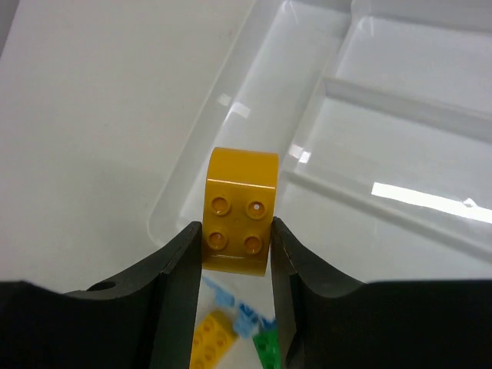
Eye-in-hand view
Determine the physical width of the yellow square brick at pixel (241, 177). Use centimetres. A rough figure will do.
3 cm
